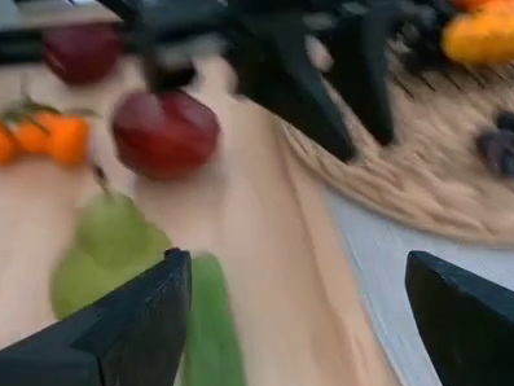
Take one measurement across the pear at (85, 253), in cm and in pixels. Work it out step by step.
Actual size: about 6.6 cm
Opposite edges: (51, 287), (135, 206)
Size in pixels = sqrt((135 - 51)^2 + (287 - 206)^2) = 117 px
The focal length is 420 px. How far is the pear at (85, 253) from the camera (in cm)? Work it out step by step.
Depth = focal length * actual size / size in pixels = 420 * 6.6 / 117 = 23.7 cm
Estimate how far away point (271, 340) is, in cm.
27.1
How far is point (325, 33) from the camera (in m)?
0.242
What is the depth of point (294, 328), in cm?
27.6
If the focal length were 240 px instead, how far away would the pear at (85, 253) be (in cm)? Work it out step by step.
Depth = focal length * actual size / size in pixels = 240 * 6.6 / 117 = 13.5 cm
